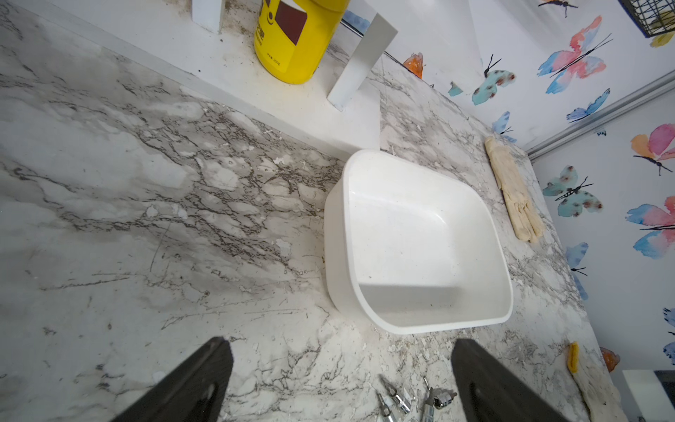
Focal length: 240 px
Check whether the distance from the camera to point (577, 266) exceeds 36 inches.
Nope.
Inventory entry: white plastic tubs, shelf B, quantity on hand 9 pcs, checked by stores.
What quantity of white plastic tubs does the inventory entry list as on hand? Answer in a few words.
9 pcs
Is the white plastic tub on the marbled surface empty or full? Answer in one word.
Empty
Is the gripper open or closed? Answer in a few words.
It is open.
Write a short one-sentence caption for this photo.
A white tub sits on a marble-patterned counter beside a wall decorated with colourful butterflies.
